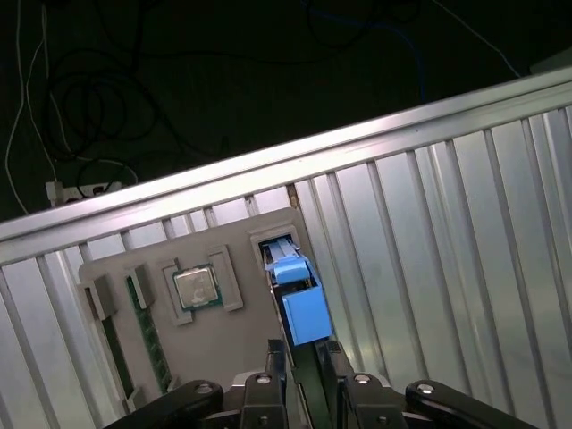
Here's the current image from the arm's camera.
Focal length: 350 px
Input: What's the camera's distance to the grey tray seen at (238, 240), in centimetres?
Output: 32.4 cm
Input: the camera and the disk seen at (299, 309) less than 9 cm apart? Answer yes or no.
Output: no
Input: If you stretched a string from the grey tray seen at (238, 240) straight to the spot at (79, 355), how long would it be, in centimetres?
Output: 18.7 cm
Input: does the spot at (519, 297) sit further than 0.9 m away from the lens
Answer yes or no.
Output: no
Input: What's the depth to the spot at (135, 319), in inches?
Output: 12.7 in
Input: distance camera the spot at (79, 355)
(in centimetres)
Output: 33.0 cm
